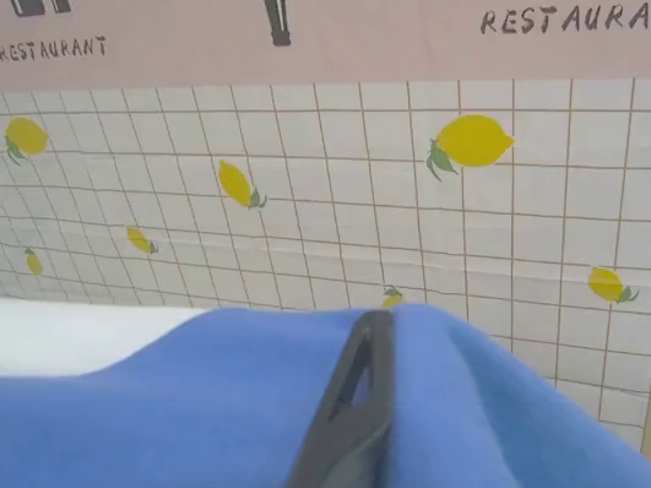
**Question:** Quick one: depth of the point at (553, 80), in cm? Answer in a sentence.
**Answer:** The distance from the camera to the point at (553, 80) is 51.8 centimetres.

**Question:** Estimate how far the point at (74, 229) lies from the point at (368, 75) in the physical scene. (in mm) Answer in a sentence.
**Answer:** A straight line from the point at (368, 75) to the point at (74, 229) would be 515 millimetres long.

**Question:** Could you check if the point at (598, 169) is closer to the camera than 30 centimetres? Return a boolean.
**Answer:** false

